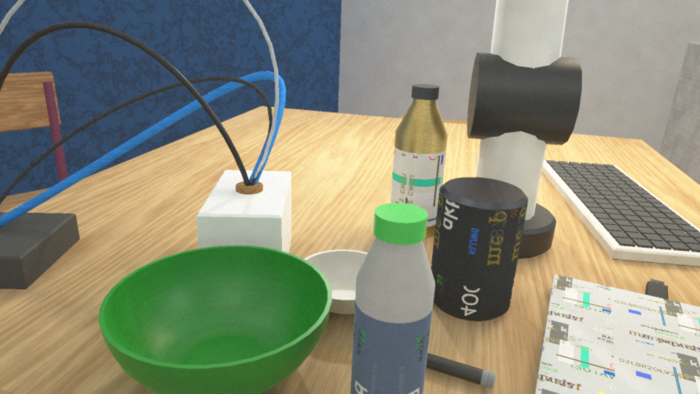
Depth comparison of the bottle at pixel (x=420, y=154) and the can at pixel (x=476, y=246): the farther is the bottle.
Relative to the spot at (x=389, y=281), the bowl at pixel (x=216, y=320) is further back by 129 mm.
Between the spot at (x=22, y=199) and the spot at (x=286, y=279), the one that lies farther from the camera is the spot at (x=22, y=199).
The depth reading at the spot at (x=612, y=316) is 419 mm.
